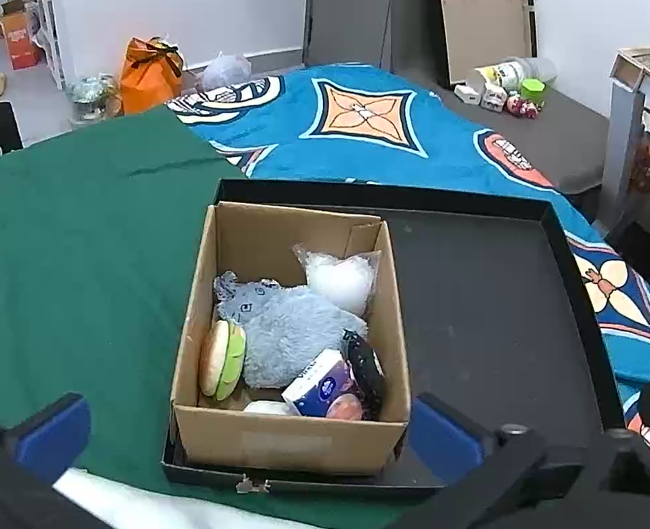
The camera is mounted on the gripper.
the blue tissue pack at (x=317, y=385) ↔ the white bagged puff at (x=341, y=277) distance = 11.2 cm
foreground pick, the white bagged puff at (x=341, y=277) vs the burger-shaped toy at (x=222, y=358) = the burger-shaped toy
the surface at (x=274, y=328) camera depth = 35.8 cm
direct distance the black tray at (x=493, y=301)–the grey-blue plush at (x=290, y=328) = 25.0 cm
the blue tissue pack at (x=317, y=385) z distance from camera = 33.5 cm
